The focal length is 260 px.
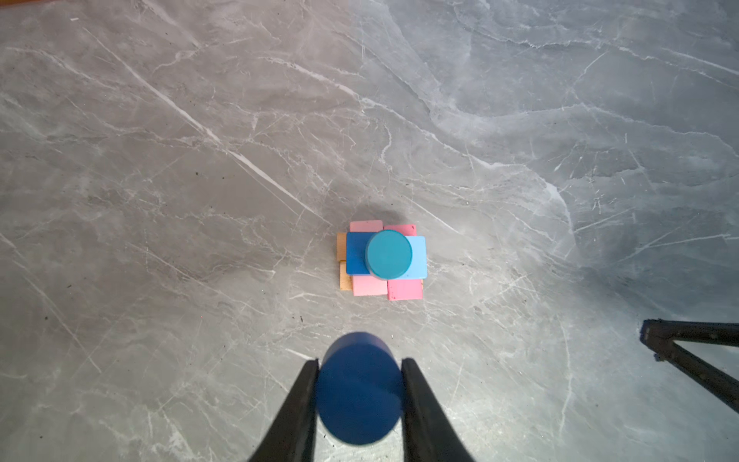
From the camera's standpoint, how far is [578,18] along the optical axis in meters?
0.313

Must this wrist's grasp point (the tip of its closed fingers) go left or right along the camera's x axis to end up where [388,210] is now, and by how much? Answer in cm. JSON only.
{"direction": "right", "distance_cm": 2.9}

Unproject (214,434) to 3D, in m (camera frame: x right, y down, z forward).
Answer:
(-0.124, 0.166, 0.221)

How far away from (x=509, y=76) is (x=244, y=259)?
13.55 inches

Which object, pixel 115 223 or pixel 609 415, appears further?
pixel 115 223

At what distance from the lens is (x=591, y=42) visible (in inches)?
12.04

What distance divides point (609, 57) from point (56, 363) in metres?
0.642

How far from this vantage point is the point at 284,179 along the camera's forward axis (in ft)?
0.882

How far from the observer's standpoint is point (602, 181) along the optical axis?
27.0 cm

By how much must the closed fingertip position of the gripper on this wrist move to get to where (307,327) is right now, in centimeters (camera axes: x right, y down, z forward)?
(-4.8, 3.6, 14.5)

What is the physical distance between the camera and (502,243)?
25.6 cm

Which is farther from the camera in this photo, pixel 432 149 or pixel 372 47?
pixel 372 47

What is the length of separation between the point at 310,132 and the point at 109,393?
0.290 m

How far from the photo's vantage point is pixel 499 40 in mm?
306

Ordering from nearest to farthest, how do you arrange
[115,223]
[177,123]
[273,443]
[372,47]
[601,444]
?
[273,443] < [601,444] < [115,223] < [177,123] < [372,47]

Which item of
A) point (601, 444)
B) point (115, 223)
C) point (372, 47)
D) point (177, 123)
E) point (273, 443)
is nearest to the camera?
point (273, 443)

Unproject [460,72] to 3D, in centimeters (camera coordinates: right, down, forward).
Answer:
(11.5, -16.5, 29.7)

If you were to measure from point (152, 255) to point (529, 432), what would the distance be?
37.6 centimetres

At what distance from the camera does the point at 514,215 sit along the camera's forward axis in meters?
0.262

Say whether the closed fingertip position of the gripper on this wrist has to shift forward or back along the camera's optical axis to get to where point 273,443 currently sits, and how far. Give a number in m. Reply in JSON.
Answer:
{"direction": "back", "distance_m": 0.034}

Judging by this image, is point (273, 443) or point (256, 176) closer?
point (273, 443)

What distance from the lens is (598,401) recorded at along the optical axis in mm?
227

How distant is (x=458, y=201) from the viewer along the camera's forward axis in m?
0.264

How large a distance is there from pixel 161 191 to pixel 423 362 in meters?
0.301

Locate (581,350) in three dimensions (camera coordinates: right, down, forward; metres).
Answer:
(0.202, 0.106, 0.236)

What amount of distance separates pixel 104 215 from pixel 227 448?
0.239m

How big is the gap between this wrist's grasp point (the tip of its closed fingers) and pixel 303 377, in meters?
0.022
